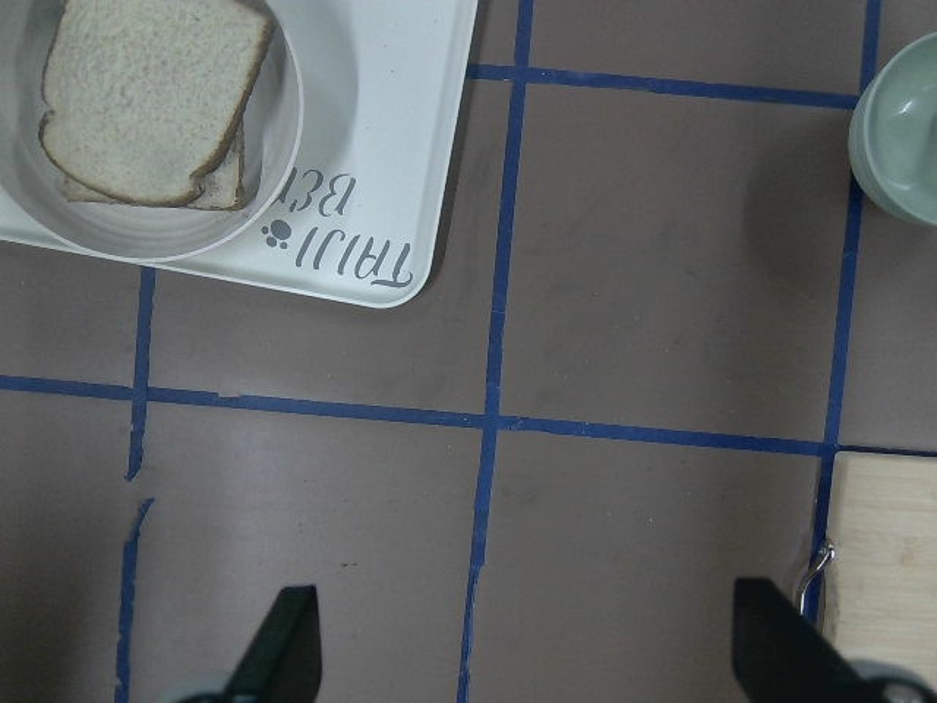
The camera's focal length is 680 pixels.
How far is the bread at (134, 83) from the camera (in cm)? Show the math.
Physical size ≈ 12.3 cm
Edge pixels: (48, 55), (241, 119)
Size in the image = √((241 − 48)² + (119 − 55)²) = 203 px
Distance from the camera = focal length × physical size ÷ size in the image = 680 × 12.3 ÷ 203 = 41.2 cm
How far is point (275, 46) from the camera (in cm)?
44.6
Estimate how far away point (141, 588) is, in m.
0.477
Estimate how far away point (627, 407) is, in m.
0.473
